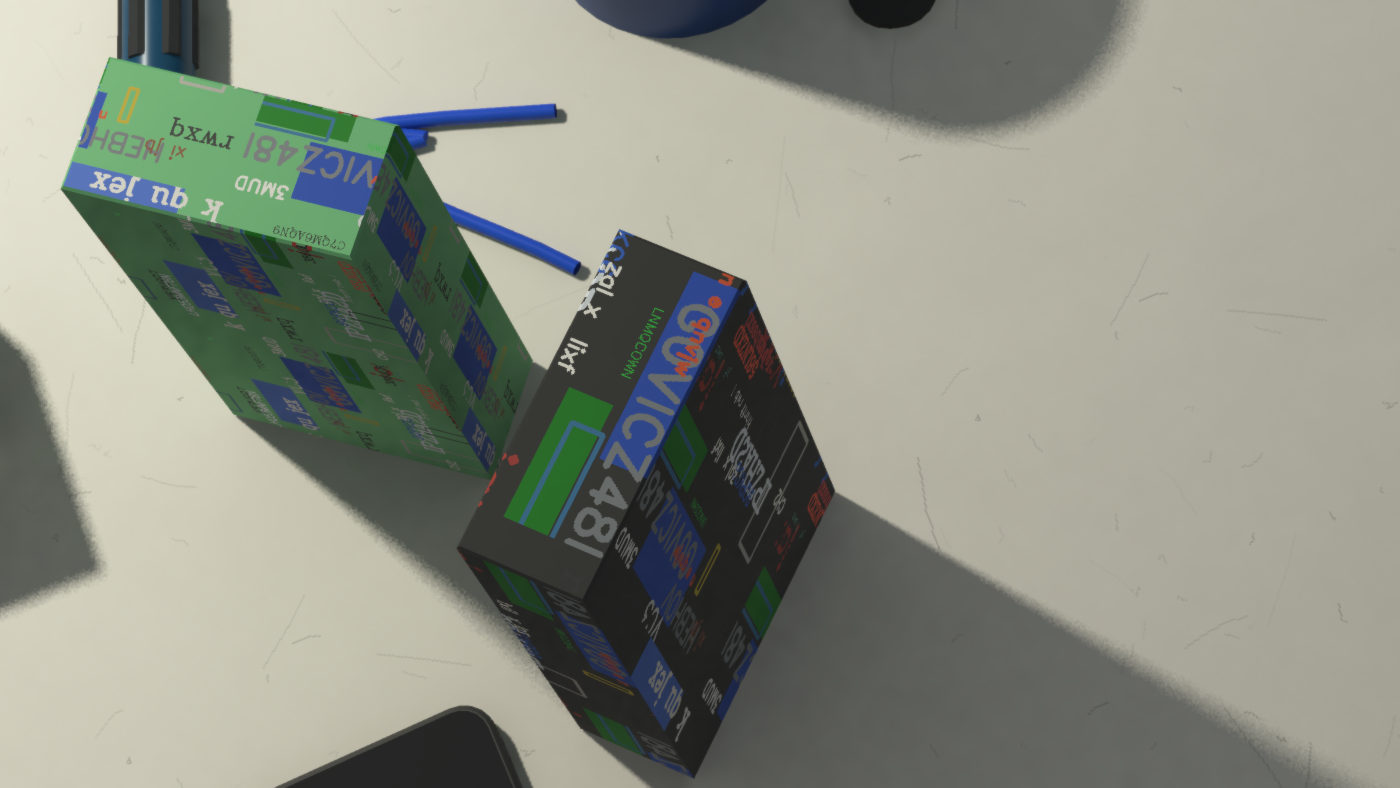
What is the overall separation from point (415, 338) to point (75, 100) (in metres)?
0.211

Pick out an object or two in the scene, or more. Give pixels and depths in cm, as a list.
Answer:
- box (652, 504): 117.4 cm

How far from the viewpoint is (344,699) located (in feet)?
4.381

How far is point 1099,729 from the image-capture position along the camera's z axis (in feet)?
4.257

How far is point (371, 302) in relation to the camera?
1215 millimetres

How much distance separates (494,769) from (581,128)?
197 millimetres

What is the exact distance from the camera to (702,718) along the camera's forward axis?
1.294m

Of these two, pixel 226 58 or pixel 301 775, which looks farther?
pixel 226 58

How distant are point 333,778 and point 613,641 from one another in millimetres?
161

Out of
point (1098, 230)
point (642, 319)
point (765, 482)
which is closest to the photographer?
point (642, 319)

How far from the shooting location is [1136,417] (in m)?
1.326

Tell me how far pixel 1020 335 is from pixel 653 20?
0.475ft

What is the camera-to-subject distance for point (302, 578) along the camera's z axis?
53.14 inches

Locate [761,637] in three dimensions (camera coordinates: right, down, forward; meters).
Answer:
(0.017, 0.068, 1.319)

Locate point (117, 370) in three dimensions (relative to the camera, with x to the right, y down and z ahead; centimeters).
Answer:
(-17.1, -0.7, 138.1)

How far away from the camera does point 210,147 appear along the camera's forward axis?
120.0 centimetres

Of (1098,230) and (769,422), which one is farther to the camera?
(1098,230)

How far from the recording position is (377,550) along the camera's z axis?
1.349 meters
